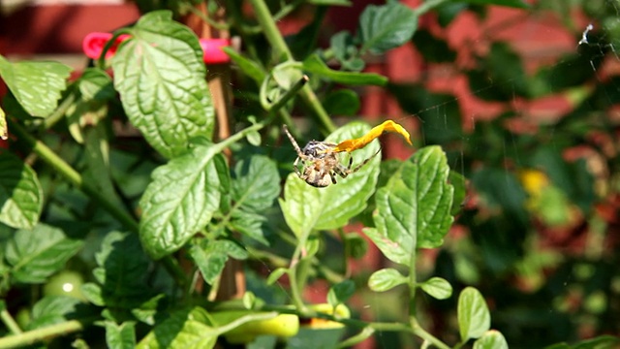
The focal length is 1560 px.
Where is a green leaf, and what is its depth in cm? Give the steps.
Pixel: (165, 82)
Opposite edges: (147, 15), (180, 152)
Span in the image = √((180 - 147)² + (152 - 15)²) = 141 px
True span ≈ 5.3 cm
Depth = focal length · true span / span in the image = 1560 · 5.3 / 141 = 58.6 cm
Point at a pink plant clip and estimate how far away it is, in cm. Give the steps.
Pixel: (103, 38)
Opposite edges: (83, 44), (229, 57)
Span in the image = √((229 - 83)² + (57 - 44)²) = 147 px
True span ≈ 6.0 cm
Depth = focal length · true span / span in the image = 1560 · 6.0 / 147 = 63.7 cm
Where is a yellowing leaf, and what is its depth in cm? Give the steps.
Pixel: (372, 137)
Opposite edges: (332, 150), (403, 127)
Span in the image = √((403 - 332)² + (150 - 127)²) = 75 px
True span ≈ 2.5 cm
Depth = focal length · true span / span in the image = 1560 · 2.5 / 75 = 52.0 cm
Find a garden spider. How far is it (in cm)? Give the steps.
Pixel: (321, 162)
Opposite edges: (297, 156), (356, 171)
Span in the image = √((356 - 297)² + (171 - 156)²) = 61 px
True span ≈ 2.2 cm
Depth = focal length · true span / span in the image = 1560 · 2.2 / 61 = 56.3 cm
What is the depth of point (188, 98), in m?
0.587
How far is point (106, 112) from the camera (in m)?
0.671
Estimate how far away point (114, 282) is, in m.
0.614
